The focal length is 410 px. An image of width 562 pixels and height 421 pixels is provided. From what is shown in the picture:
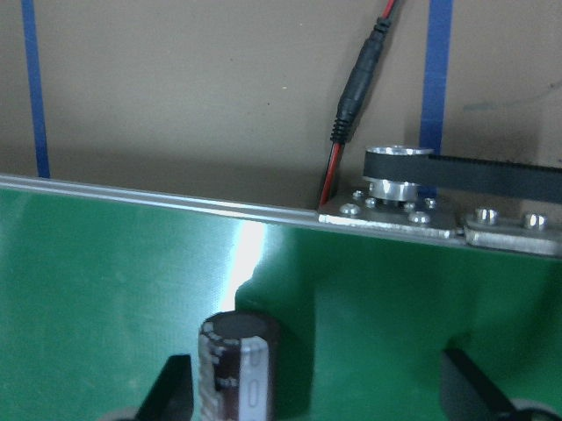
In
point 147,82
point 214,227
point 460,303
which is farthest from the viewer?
point 147,82

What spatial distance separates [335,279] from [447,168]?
57mm

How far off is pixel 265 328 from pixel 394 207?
0.224 ft

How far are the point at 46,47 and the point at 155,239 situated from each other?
6.66 inches

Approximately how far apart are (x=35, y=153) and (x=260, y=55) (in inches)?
6.71

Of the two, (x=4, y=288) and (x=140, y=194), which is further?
(x=4, y=288)

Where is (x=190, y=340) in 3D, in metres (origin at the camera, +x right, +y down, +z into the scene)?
(-0.041, 0.058, 0.176)

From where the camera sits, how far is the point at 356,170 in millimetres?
208

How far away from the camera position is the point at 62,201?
18.3cm

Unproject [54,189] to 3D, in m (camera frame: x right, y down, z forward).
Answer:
(-0.106, -0.008, 0.185)

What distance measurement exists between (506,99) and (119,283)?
192mm

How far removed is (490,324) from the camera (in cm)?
13.5

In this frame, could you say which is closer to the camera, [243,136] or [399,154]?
[399,154]

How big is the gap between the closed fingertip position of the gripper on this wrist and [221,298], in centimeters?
4.4

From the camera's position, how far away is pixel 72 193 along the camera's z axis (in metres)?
0.18

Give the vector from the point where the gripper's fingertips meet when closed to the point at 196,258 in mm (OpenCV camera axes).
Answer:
(-48, -39, 7)

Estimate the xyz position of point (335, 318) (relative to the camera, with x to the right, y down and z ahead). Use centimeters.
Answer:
(1.9, 4.2, 15.3)

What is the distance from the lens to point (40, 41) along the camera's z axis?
25.3cm

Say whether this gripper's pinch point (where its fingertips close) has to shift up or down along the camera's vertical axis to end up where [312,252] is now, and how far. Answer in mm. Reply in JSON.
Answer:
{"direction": "up", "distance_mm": 44}

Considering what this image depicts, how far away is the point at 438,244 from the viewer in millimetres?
134

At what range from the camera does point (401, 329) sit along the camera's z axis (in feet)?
0.48

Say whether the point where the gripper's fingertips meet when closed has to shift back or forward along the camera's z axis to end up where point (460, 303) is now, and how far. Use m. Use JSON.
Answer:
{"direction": "back", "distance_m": 0.022}

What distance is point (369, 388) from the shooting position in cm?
15.5

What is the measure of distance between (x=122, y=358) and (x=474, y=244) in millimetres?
162

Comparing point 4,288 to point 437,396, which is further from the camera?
point 4,288

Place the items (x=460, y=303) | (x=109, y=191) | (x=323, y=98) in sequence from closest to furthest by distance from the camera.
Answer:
(x=460, y=303) → (x=109, y=191) → (x=323, y=98)

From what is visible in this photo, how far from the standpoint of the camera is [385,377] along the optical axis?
0.497 ft
